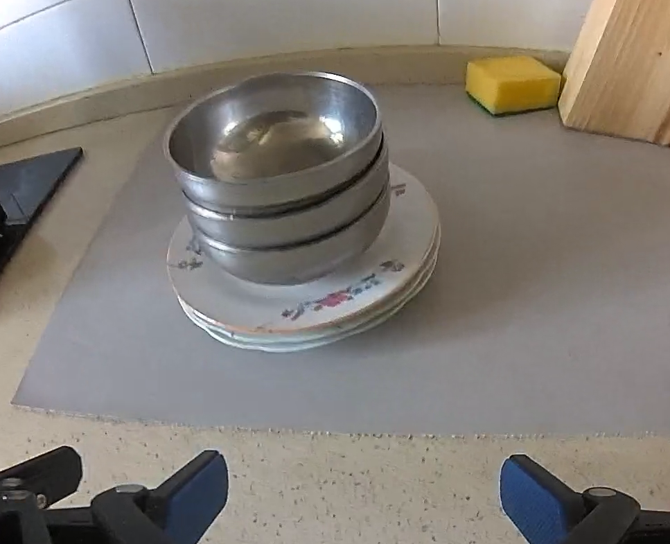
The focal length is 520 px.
- Estimate the camera's range to pixel <563, 21>.
- 45.1 cm
- What's the camera depth reading for pixel <664, 178>?
- 37.6 cm
- Can you tell me which is farther away, pixel <109, 241> or pixel <328, 185>?
- pixel <109, 241>
- distance camera pixel <496, 165>
- 40.0 cm
- please estimate depth for pixel <350, 195>
- 25.2 cm
- What depth does the camera see pixel <73, 524> at?
- 7.6 cm
- Measure the straight-line distance from pixel <109, 241> to pixel <664, 178>.
- 47.6 cm
